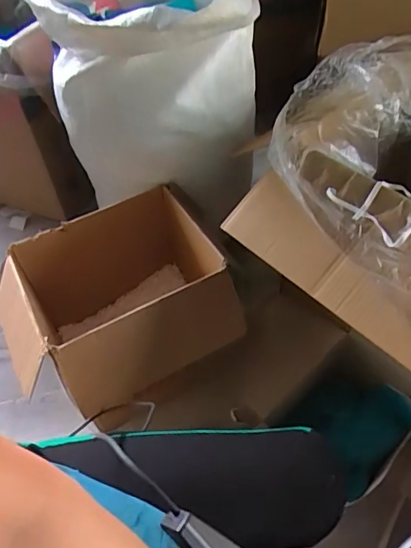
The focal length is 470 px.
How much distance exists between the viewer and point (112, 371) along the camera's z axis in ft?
2.812

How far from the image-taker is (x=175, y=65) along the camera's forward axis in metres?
0.764

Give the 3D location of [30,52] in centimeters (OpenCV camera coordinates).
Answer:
(-39.8, -50.1, 105.1)

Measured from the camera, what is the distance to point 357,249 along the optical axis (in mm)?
666

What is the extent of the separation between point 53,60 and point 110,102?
0.695 feet

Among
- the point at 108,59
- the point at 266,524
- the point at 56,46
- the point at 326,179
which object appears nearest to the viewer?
the point at 266,524

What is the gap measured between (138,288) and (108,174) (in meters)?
0.296

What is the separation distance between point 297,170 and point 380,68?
36.8 cm

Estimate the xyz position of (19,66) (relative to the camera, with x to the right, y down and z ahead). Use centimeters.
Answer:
(-43.5, -48.4, 108.4)

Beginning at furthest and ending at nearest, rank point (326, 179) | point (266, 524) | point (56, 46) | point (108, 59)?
point (56, 46) > point (108, 59) > point (326, 179) > point (266, 524)

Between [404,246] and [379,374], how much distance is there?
1.382ft

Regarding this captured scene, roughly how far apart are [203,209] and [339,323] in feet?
1.296

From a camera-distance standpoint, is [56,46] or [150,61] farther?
[56,46]

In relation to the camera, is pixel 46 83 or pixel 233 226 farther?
pixel 46 83

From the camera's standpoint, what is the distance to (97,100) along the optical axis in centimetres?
95.8

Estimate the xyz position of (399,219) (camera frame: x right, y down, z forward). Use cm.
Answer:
(27.2, -7.6, 65.4)

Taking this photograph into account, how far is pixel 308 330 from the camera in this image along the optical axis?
3.445ft

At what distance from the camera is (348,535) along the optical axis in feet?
2.907

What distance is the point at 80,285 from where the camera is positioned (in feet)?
3.724

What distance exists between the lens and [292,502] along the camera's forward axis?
555 mm

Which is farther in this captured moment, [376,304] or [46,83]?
[46,83]

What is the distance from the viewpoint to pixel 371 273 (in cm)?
64.0

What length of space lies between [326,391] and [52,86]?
0.923 m
